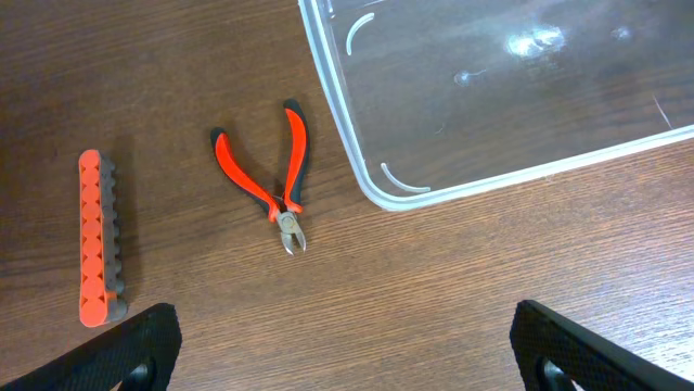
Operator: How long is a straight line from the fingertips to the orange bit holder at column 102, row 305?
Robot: 21.0 cm.
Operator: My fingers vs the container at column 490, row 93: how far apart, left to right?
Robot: 10.5 cm right.
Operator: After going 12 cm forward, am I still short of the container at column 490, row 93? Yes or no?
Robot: Yes.
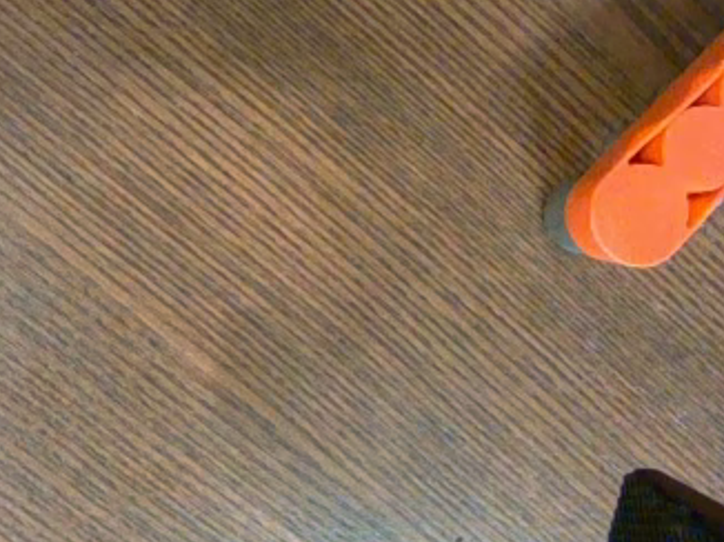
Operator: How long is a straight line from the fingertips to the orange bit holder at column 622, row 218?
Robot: 7.9 cm.
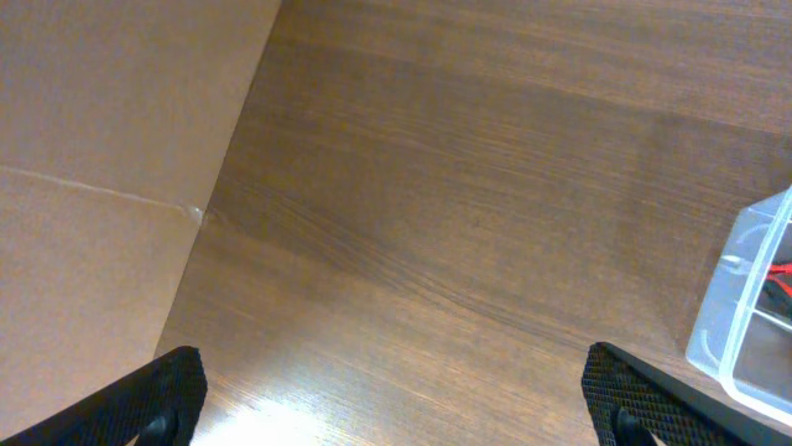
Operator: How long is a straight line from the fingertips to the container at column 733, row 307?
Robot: 35.2 cm.
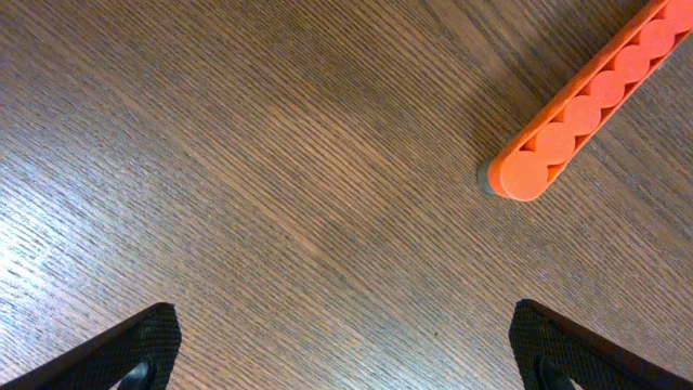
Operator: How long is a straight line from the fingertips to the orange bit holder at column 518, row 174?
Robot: 8.1 cm.
